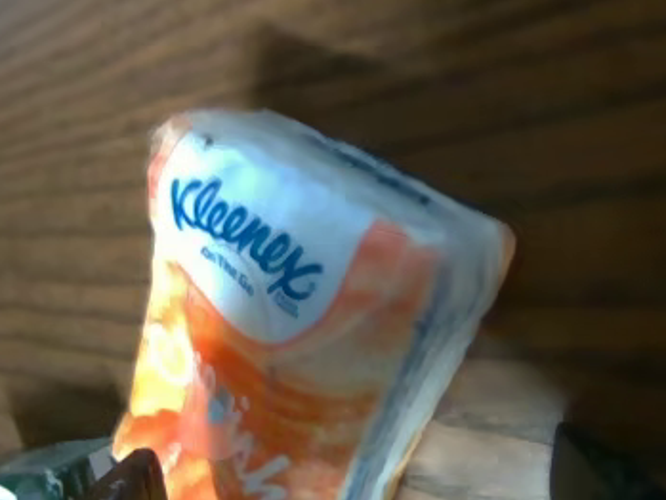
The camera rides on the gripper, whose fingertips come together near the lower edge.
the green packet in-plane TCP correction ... 9 cm to the left / 5 cm down
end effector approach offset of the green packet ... 5 cm
